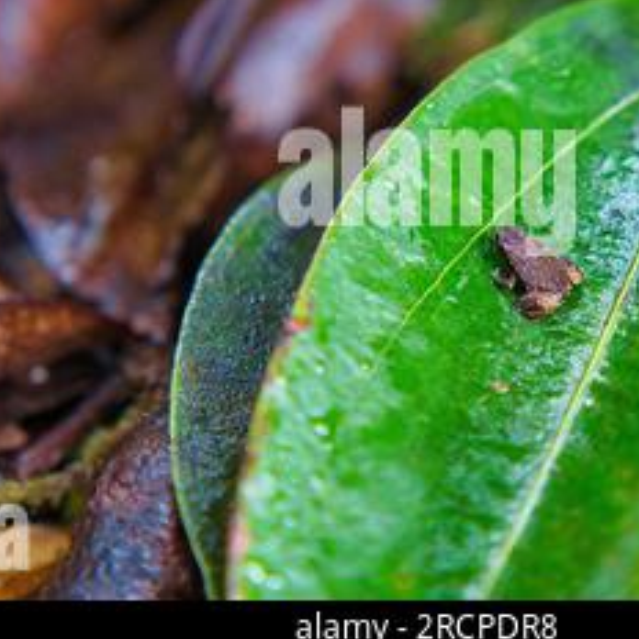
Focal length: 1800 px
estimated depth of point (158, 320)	9.6in.
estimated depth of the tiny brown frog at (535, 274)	8.1in.
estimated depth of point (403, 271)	8.0in.
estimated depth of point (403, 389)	7.7in.
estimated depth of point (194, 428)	7.9in.
